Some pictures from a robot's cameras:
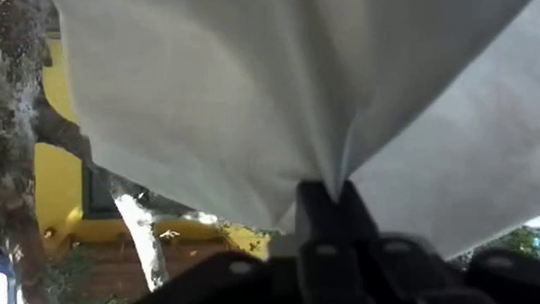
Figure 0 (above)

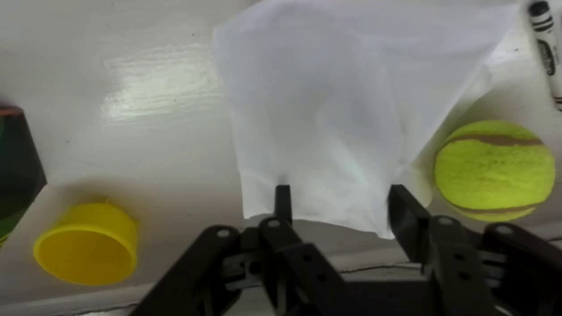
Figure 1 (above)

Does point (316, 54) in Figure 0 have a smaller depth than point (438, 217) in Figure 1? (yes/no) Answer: No
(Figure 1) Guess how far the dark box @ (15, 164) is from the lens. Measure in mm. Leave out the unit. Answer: 184
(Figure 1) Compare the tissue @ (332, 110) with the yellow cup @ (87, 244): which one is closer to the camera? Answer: tissue
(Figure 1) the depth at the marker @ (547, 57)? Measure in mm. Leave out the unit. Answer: 193
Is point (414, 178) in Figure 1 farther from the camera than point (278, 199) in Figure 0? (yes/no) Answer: Yes
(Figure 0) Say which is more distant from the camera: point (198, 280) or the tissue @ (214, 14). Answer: tissue @ (214, 14)
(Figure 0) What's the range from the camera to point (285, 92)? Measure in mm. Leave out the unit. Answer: 166
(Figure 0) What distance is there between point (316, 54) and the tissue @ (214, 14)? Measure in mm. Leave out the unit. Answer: 30
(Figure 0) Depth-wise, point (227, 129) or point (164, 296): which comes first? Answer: point (164, 296)
